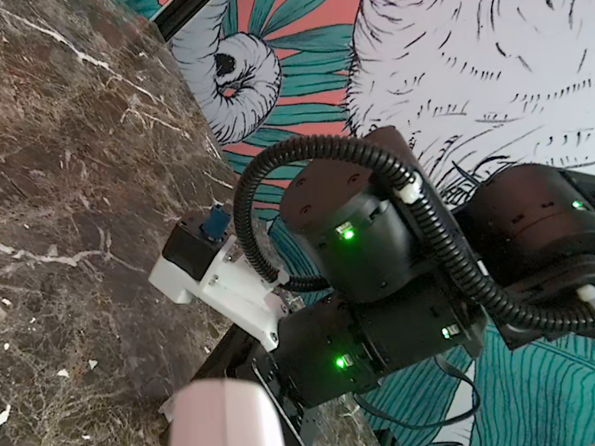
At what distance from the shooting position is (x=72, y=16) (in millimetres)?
582

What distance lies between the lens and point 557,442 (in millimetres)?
754

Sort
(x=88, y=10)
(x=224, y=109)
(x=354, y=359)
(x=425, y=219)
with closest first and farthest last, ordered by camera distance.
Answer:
(x=425, y=219) < (x=354, y=359) < (x=88, y=10) < (x=224, y=109)

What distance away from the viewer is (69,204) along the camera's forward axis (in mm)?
397

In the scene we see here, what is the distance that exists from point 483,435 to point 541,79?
1.533ft

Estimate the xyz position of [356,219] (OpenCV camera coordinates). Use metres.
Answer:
(0.024, 0.000, 0.244)

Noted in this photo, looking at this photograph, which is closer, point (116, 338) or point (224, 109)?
point (116, 338)

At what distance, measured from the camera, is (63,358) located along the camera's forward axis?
307 millimetres

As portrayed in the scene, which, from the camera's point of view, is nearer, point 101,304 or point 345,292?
point 345,292

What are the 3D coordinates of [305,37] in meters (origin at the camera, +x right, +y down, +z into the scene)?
(0.004, -0.267, 0.850)

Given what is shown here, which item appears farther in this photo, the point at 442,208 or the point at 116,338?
the point at 116,338

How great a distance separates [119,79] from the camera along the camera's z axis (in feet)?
1.993

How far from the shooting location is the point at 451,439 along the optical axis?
2.606 feet

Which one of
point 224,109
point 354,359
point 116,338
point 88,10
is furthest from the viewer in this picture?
point 224,109

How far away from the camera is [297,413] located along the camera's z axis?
1.010 feet

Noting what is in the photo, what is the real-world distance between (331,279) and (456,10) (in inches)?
24.93

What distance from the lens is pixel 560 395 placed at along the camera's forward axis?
0.754 meters

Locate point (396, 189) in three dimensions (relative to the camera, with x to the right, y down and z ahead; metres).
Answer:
(0.042, -0.013, 0.244)

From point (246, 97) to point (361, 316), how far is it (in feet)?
2.122

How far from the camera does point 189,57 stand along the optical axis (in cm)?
90.6

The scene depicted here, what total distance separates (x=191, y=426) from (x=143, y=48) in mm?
746

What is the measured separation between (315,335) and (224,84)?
0.664 metres

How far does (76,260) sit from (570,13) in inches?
27.05
